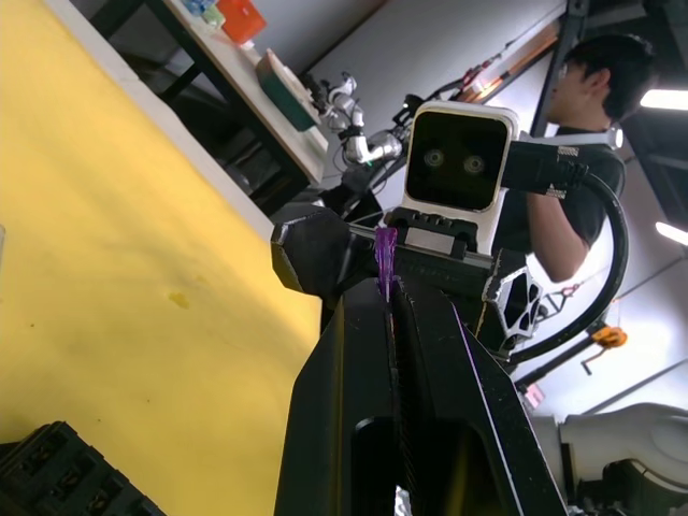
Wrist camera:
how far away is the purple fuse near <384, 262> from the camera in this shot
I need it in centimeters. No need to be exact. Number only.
10
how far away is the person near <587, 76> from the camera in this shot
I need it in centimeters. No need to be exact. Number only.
92
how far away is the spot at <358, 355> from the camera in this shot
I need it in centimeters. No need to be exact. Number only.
7
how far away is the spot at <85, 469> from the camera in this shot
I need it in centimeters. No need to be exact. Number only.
17
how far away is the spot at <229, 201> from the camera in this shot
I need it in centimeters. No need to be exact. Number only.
55
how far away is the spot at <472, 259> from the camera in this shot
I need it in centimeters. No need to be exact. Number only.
17
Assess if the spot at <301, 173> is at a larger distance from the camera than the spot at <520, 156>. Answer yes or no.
yes
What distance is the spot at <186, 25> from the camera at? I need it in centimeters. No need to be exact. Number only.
104
